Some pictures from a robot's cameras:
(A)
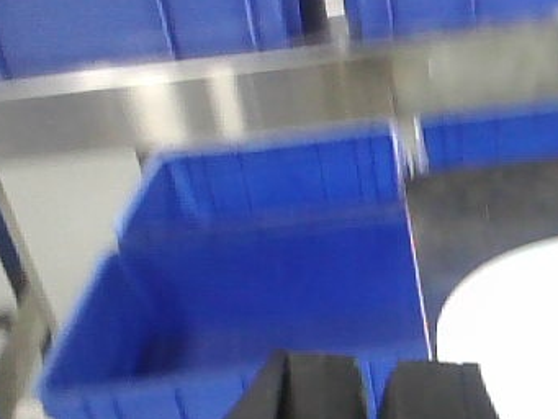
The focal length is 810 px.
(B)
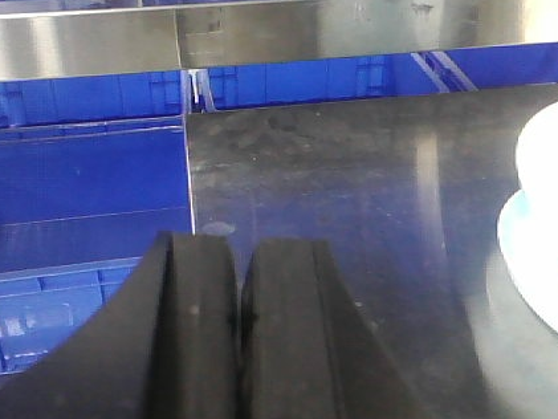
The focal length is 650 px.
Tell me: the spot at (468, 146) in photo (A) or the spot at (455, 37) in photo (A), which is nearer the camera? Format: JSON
{"value": "spot at (455, 37) in photo (A)"}

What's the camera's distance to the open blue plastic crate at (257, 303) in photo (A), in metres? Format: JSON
{"value_m": 1.20}

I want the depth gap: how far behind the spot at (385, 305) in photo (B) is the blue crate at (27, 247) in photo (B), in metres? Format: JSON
{"value_m": 0.68}

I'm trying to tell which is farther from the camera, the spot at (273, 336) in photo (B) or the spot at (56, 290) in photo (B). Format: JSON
{"value": "spot at (56, 290) in photo (B)"}

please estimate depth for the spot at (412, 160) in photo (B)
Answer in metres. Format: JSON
{"value_m": 0.53}

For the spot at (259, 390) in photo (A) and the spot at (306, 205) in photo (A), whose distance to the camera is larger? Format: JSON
{"value": "spot at (306, 205) in photo (A)"}

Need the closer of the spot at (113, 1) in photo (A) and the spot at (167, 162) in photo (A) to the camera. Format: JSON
{"value": "spot at (113, 1) in photo (A)"}

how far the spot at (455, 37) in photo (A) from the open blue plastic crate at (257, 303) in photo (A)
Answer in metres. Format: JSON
{"value_m": 0.70}

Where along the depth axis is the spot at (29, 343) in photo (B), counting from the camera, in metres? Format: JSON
{"value_m": 0.85}

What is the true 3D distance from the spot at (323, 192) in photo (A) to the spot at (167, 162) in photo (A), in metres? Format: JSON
{"value_m": 0.28}

